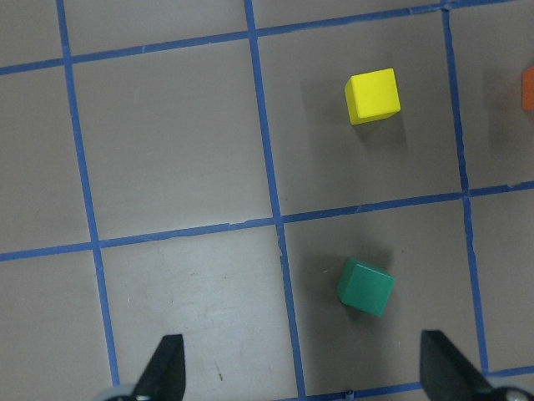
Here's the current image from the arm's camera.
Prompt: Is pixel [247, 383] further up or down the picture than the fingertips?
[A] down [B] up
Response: [A] down

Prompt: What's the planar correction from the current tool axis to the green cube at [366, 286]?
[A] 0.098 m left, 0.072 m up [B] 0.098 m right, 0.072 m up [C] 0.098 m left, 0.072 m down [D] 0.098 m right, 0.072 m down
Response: [D] 0.098 m right, 0.072 m down

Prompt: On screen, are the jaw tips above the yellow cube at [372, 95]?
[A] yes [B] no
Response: [B] no

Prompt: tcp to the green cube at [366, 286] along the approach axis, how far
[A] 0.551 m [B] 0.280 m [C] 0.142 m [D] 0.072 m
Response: [B] 0.280 m

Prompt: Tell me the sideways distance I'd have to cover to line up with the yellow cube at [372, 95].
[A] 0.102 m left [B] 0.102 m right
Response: [B] 0.102 m right

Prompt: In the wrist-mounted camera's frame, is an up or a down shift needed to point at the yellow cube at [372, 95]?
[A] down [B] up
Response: [B] up

